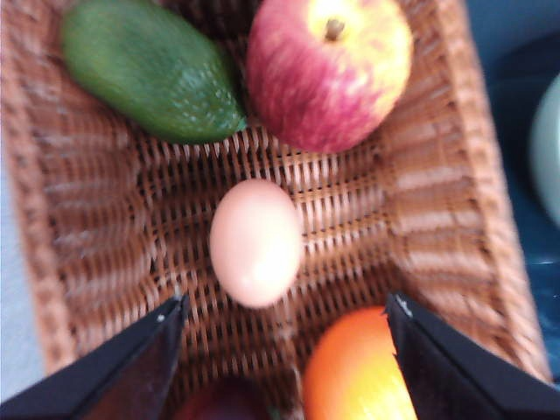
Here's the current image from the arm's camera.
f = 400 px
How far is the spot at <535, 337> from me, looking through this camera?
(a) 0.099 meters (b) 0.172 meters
b
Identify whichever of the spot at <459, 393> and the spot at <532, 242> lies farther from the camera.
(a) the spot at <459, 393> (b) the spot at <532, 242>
b
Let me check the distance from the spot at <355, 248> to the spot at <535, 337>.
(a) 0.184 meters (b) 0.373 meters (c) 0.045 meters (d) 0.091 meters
d
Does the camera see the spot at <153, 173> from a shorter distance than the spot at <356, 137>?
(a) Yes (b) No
b
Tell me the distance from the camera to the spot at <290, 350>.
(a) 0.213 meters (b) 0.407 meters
a
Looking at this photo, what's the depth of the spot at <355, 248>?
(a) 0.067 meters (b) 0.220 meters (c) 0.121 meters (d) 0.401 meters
b
